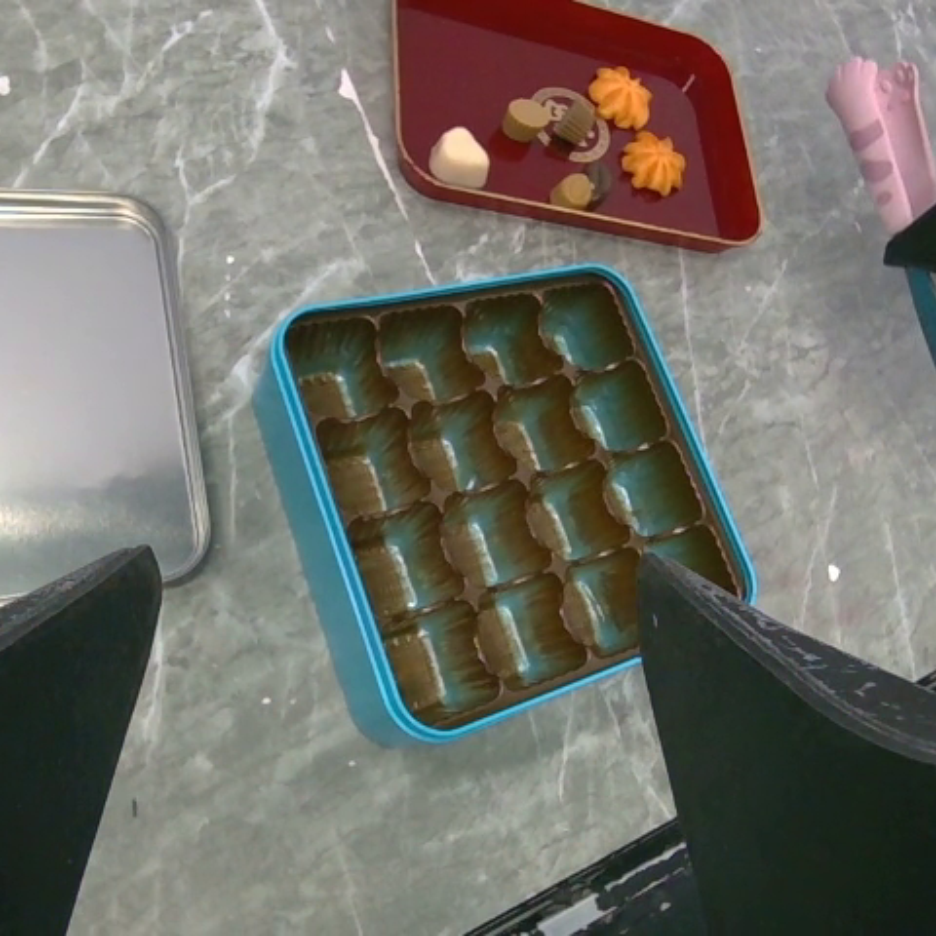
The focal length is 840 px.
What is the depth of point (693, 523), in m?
0.39
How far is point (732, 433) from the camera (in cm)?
48.3
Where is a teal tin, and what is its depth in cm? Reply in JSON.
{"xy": [488, 459], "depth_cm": 39.5}
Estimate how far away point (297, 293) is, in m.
0.42
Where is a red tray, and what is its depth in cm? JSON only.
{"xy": [488, 53], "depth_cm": 51.9}
